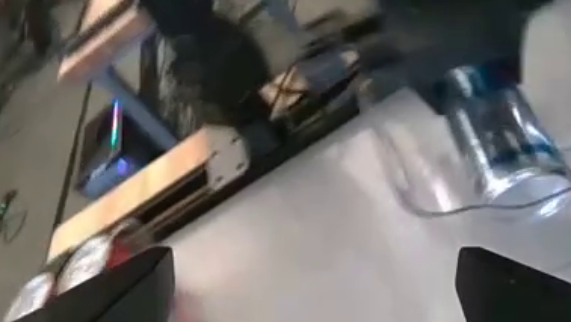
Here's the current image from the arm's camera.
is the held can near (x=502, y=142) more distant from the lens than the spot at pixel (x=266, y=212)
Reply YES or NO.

NO.

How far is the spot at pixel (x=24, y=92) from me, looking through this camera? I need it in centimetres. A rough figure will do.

518 centimetres.

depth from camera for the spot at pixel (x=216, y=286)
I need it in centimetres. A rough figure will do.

49 centimetres.

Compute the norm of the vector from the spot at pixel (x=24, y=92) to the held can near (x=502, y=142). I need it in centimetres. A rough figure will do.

572 centimetres.

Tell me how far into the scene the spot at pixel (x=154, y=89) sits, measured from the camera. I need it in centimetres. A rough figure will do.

178 centimetres.

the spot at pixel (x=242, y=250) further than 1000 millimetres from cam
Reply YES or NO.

NO.

